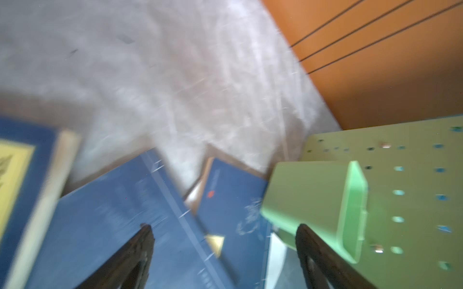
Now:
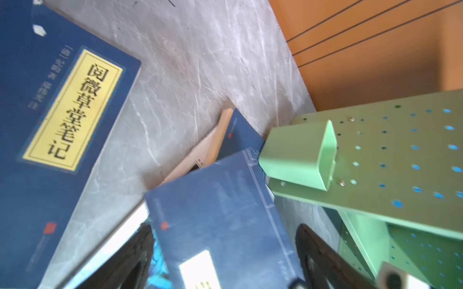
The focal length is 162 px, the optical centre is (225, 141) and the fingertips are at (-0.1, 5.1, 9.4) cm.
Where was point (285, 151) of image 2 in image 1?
[293, 203]
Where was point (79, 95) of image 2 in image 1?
out of view
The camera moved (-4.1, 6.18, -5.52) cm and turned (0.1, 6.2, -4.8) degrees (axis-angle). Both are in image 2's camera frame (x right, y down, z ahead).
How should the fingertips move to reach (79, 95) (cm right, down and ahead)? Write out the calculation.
Same point in image 1: out of view, so can't triangulate
Depth ≈ 13.5 cm
Right of the camera ≈ -12.1 cm
Down from the camera ≈ -3.6 cm
From the fingertips = (right, down, depth) - fingertips = (-12.1, -3.6, 13.5) - (-0.1, 5.1, 9.4) = (-12.0, -8.7, 4.1) cm
Between the fingers? no
